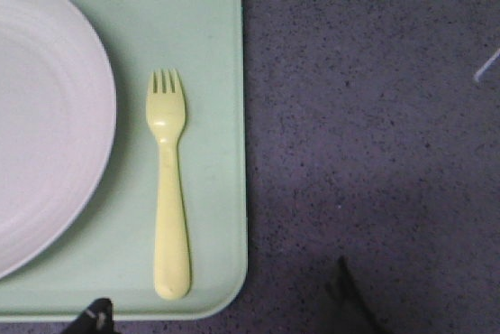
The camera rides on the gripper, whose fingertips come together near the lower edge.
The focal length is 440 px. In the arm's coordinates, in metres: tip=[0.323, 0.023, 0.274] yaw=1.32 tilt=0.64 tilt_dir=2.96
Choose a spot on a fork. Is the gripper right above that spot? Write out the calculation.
Fork: at (164, 99)
Spot straight below the gripper: (232, 331)
Gap right in the image ≈ -0.040 m
Gap up in the image ≈ 0.150 m
Image right, in the arm's axes = (cos(yaw), sin(yaw)) = (cos(1.32), sin(1.32)) = (0.248, 0.969)
Image up, in the arm's axes = (-sin(yaw), cos(yaw)) = (-0.969, 0.248)
Move = gap right × image right + gap up × image up = -0.040 × (0.248, 0.969) + 0.150 × (-0.969, 0.248) = (-0.155, -0.002) m
Target = tip + move = (0.323, 0.023) + (-0.155, -0.002) = (0.168, 0.021) m
Length of the move = √((-0.155)² + (-0.002)²) = 0.155 m
Lined up (within 0.02 m)? 0.155 ≥ 0.02, so no
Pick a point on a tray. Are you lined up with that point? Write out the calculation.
Tray: at (102, 257)
Spot straight below the gripper: (232, 331)
Gap right in the image ≈ -0.081 m
Gap up in the image ≈ 0.046 m
Image right, in the arm's axes = (cos(yaw), sin(yaw)) = (cos(1.32), sin(1.32)) = (0.248, 0.969)
Image up, in the arm's axes = (-sin(yaw), cos(yaw)) = (-0.969, 0.248)
Move = gap right × image right + gap up × image up = -0.081 × (0.248, 0.969) + 0.046 × (-0.969, 0.248) = (-0.065, -0.067) m
Target = tip + move = (0.323, 0.023) + (-0.065, -0.067) = (0.258, -0.044) m
Length of the move = √((-0.065)² + (-0.067)²) = 0.093 m
Lined up (within 0.02 m)? 0.093 ≥ 0.02, so no
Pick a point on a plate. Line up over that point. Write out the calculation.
Plate: at (20, 92)
Spot straight below the gripper: (232, 331)
Gap right in the image ≈ -0.140 m
Gap up in the image ≈ 0.161 m
Image right, in the arm's axes = (cos(yaw), sin(yaw)) = (cos(1.32), sin(1.32)) = (0.248, 0.969)
Image up, in the arm's axes = (-sin(yaw), cos(yaw)) = (-0.969, 0.248)
Move = gap right × image right + gap up × image up = -0.140 × (0.248, 0.969) + 0.161 × (-0.969, 0.248) = (-0.191, -0.096) m
Target = tip + move = (0.323, 0.023) + (-0.191, -0.096) = (0.132, -0.073) m
Length of the move = √((-0.191)² + (-0.096)²) = 0.214 m
Lined up already (within 0.02 m)? 0.214 ≥ 0.02, so no
